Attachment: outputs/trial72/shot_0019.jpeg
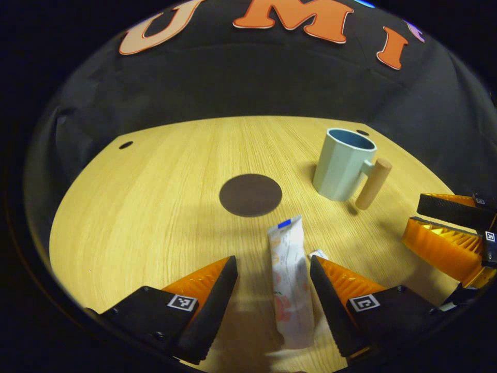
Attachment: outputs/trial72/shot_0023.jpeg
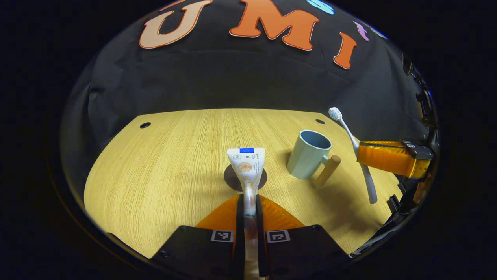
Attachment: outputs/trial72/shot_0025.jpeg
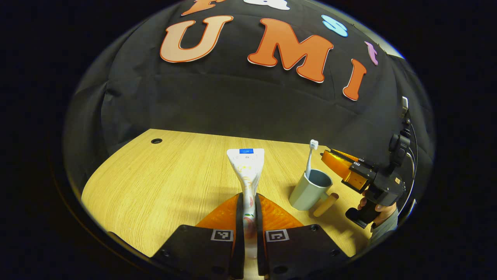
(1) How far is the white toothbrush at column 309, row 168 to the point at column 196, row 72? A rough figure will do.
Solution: Around 580 mm.
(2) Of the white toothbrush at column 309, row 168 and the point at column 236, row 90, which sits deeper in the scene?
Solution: My answer is the point at column 236, row 90.
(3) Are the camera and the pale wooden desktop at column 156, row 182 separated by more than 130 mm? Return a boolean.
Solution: True
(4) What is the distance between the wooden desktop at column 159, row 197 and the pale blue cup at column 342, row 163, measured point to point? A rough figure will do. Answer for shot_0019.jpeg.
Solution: About 258 mm, straight-line.
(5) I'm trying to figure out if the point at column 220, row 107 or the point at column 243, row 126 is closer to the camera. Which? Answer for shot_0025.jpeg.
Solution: The closer one is the point at column 220, row 107.
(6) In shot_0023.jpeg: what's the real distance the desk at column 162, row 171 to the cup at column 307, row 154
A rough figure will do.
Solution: Best guess: 340 mm.
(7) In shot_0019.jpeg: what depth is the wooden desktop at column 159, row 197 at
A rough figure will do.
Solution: Estimated at 225 mm.
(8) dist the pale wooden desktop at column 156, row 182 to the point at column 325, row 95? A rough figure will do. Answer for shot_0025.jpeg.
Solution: About 868 mm, straight-line.
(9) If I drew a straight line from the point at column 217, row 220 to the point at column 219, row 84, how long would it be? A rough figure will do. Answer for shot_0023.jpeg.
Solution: Roughly 562 mm.
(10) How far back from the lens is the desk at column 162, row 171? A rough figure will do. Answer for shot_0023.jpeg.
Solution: Estimated at 250 mm.
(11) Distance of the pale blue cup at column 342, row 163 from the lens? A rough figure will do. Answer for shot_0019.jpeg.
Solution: Maybe 175 mm.
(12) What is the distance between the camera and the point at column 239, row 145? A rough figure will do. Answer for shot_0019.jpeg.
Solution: Somewhere near 338 mm.
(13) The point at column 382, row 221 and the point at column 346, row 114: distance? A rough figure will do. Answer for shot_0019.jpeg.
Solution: 502 mm
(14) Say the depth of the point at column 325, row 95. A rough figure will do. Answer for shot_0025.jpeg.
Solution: It's roughly 533 mm from the lens.
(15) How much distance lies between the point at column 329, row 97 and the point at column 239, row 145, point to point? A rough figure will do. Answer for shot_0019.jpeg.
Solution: Best guess: 367 mm.
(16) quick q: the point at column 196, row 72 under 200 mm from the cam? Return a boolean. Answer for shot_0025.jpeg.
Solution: False
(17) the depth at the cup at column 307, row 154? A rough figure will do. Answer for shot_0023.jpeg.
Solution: I'd say 239 mm.
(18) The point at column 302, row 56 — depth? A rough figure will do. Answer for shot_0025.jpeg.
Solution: Close to 391 mm.
